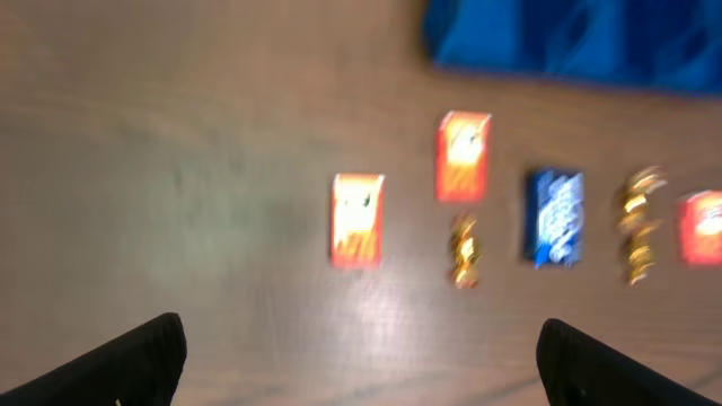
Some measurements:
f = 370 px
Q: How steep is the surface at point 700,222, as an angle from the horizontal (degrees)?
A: 1°
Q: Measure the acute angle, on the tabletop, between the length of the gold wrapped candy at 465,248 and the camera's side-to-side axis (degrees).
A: 89°
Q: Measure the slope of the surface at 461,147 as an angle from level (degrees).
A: 0°
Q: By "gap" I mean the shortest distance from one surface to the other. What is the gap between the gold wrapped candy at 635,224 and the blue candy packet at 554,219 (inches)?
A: 1.6 inches
